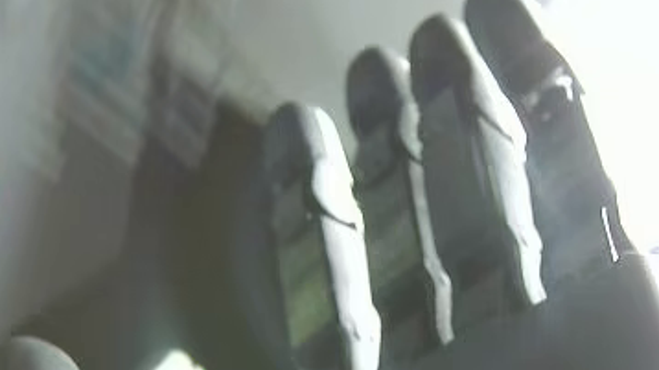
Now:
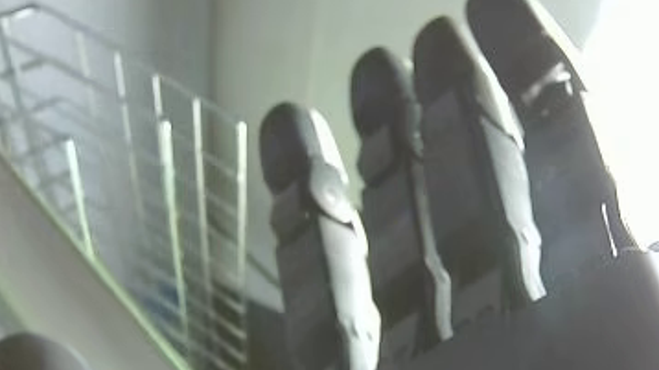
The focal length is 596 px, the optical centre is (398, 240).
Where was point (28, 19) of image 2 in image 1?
out of view
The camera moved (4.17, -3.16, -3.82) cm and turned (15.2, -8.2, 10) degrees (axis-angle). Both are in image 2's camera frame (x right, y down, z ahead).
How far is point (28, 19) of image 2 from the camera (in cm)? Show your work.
Same point in image 1: out of view, so can't triangulate
Depth ≈ 32.1 cm
